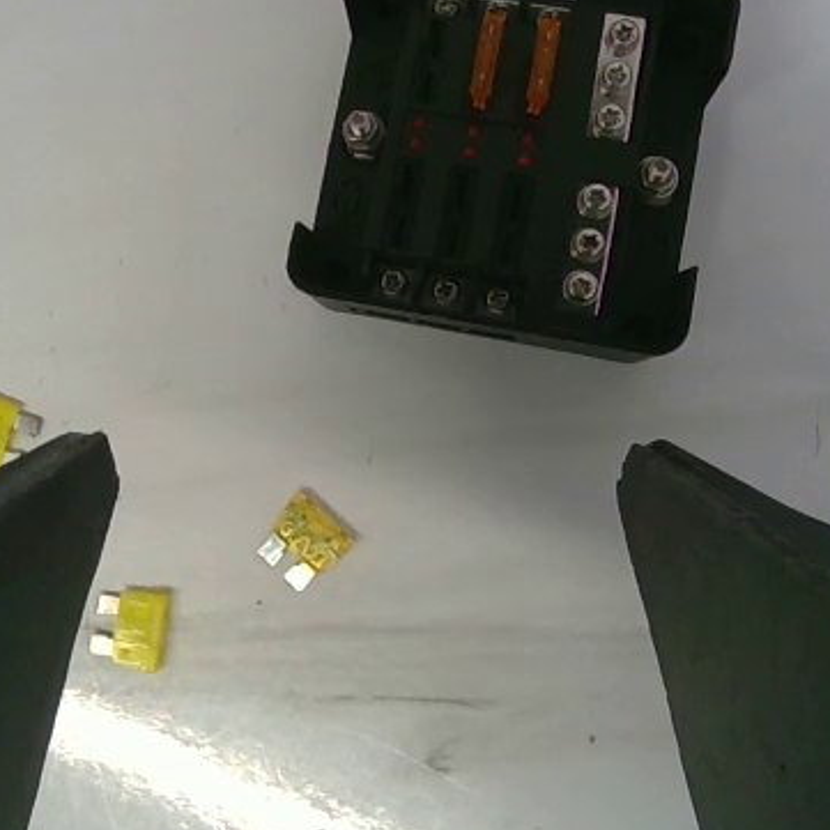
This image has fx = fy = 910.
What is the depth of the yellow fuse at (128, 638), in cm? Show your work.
Physical span: about 1.9 cm
Edge pixels: (124, 666), (136, 589)
Apparent span = sqrt((136 - 124)^2 + (666 - 589)^2) = 78 px
Distance from the camera = focal length * physical span / apparent span = 910 * 1.9 / 78 = 22.2 cm
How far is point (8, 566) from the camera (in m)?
0.11
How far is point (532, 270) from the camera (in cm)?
20.3
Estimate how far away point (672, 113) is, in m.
0.21
